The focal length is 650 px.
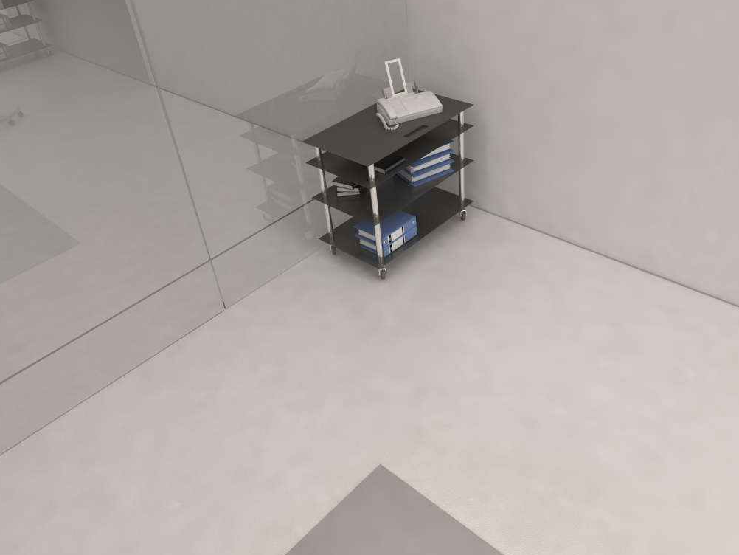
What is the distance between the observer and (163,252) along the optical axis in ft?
11.9

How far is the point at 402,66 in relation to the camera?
4489 mm

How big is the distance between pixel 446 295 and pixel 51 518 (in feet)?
7.91

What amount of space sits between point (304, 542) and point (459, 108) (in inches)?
107

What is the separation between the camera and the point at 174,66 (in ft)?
10.7

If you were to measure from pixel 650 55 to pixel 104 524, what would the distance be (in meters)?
3.52

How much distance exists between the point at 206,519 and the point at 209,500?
10 cm

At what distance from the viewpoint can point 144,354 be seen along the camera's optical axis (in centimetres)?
380

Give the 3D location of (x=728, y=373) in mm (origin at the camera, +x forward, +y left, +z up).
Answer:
(3344, -1838, -493)

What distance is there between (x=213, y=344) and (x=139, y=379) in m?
0.45

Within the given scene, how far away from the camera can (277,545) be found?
9.29ft

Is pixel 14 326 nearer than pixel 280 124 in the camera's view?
Yes

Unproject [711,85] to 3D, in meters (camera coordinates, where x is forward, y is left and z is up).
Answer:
(3.23, -1.69, 0.95)

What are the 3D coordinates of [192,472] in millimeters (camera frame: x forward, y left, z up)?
(3178, 856, -945)

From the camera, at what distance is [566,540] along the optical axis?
2.72 metres

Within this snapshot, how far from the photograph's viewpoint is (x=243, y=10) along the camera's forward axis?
3.43 meters

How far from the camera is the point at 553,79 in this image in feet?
12.6

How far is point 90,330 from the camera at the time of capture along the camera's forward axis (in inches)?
137

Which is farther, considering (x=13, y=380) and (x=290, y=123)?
(x=290, y=123)

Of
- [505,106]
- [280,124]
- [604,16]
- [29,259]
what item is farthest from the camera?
[505,106]

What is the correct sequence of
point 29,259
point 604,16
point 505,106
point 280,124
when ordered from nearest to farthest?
point 29,259, point 604,16, point 280,124, point 505,106

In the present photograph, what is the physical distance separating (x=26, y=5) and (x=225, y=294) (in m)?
1.93

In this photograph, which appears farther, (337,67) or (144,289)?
(337,67)
